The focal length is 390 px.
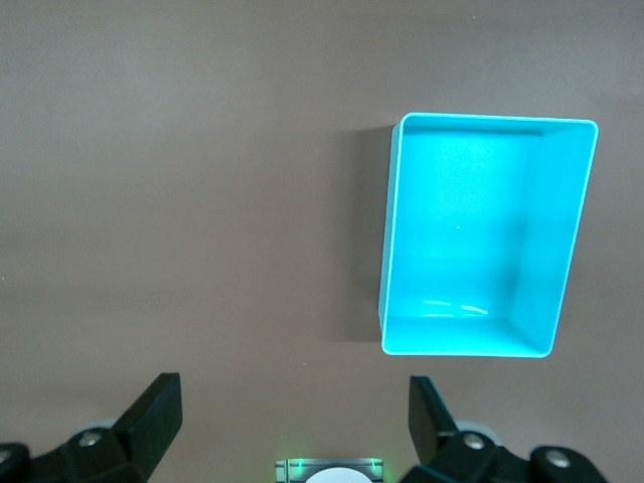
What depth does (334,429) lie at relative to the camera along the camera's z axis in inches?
26.98

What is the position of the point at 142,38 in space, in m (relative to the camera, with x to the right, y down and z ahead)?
(-0.248, -0.278, 0.525)

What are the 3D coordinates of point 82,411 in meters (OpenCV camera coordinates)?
(-0.421, 0.292, 0.670)

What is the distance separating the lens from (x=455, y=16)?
0.523m

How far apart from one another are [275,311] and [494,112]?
1.463 ft

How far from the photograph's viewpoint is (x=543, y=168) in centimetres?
55.9

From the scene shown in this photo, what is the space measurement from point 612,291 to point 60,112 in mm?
884

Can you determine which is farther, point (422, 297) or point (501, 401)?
point (501, 401)

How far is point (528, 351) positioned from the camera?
544 mm

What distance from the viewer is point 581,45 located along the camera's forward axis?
53.4 cm

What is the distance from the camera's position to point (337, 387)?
2.181ft

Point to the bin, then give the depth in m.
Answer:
(390, 242), 0.508 m

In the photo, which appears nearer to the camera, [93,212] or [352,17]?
[352,17]

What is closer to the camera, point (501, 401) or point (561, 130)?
point (561, 130)

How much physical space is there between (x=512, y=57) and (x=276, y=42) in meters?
0.328

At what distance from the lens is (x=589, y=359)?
25.79 inches

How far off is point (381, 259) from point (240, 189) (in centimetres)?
23.9

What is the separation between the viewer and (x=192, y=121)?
553mm
